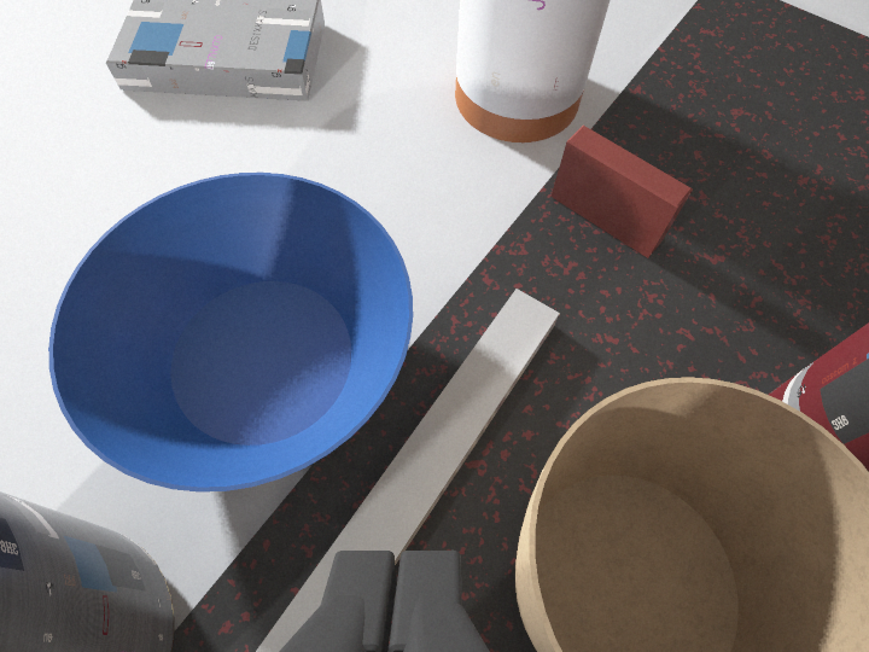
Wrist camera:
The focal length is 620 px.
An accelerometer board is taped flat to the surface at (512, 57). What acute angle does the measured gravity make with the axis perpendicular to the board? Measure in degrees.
90 deg
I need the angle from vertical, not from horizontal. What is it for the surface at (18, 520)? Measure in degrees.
0 deg
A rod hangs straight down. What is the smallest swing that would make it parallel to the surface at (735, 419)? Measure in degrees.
4 deg
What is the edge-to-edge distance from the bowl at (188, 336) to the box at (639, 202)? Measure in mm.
86 mm
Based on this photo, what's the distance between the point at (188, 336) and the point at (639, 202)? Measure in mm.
183 mm
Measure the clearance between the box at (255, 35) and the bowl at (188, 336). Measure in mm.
89 mm
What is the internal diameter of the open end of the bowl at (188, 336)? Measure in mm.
113 mm
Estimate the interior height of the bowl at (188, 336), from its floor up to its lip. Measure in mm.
37 mm
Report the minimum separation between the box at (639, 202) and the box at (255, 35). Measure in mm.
130 mm
